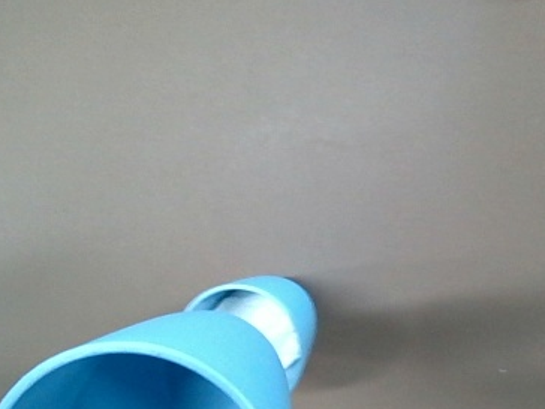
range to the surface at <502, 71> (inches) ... 16
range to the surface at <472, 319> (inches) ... 16
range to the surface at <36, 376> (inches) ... 6
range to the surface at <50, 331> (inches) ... 19
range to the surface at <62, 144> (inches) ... 19
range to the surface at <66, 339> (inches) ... 19
